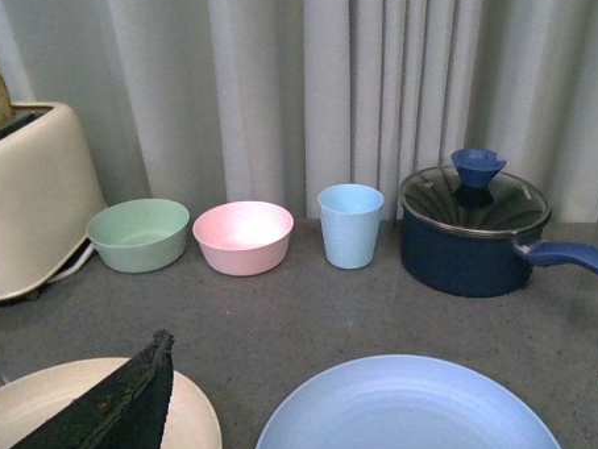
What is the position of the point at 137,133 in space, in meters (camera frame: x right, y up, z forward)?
(-0.203, 0.115, 0.686)

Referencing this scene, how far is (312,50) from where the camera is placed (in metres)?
0.61

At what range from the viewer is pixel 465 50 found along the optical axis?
59.1cm

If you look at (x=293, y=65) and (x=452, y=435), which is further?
(x=293, y=65)

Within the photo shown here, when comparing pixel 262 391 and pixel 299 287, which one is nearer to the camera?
pixel 262 391

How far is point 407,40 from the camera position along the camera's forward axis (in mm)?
590

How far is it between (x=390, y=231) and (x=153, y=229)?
30.4 cm

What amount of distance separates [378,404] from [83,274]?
1.242 feet

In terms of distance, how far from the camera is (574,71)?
0.63 meters

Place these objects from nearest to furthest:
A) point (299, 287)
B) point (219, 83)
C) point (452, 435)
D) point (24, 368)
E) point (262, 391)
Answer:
point (452, 435) < point (262, 391) < point (24, 368) < point (299, 287) < point (219, 83)

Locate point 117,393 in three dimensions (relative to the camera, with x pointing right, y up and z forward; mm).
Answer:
(-28, -26, 82)

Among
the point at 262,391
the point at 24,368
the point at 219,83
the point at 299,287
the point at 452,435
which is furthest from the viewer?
the point at 219,83

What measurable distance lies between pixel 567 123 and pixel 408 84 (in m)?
0.22

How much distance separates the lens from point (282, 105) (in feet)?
2.23

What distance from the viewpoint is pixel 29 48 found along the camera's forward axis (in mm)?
649

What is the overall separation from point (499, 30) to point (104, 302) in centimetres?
54.6

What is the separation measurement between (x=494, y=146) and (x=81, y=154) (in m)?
0.52

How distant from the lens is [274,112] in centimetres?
66.9

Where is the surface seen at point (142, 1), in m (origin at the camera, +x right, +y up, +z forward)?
(-0.175, 0.251, 0.612)

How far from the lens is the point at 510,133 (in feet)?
2.14

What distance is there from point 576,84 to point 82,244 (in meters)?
0.64

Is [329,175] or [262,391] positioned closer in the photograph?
[262,391]

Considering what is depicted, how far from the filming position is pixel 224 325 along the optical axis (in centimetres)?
53.2
